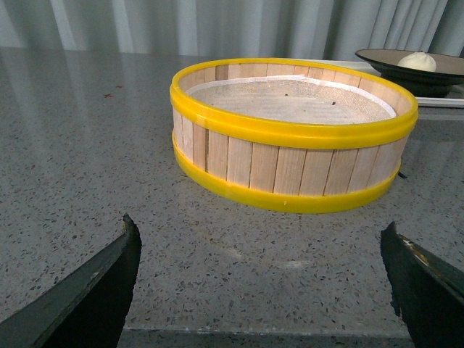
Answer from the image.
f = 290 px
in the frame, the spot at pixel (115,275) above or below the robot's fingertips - below
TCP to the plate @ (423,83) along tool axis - 34.6cm
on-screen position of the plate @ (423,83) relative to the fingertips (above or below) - above
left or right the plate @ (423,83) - right
